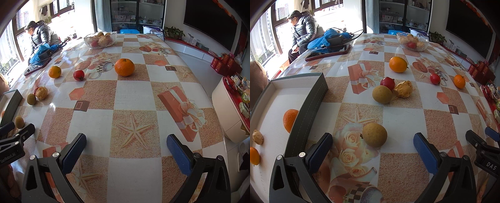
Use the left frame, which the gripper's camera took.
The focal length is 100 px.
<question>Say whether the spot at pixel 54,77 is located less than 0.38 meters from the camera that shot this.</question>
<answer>Yes</answer>
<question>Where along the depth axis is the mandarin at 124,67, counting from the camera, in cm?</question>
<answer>16.1 centimeters</answer>
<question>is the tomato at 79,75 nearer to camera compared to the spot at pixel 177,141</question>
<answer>No</answer>
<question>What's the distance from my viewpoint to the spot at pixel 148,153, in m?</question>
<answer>0.102 meters</answer>
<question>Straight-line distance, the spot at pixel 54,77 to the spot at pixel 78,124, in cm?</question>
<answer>15.5 centimeters</answer>
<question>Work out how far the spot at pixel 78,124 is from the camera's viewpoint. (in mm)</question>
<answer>122 millimeters</answer>
